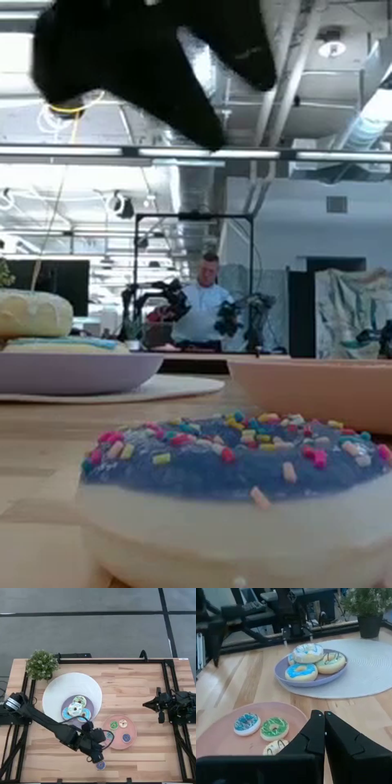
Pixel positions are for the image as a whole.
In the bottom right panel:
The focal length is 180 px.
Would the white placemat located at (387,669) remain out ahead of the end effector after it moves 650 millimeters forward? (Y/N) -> N.
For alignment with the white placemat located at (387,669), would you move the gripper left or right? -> Right.
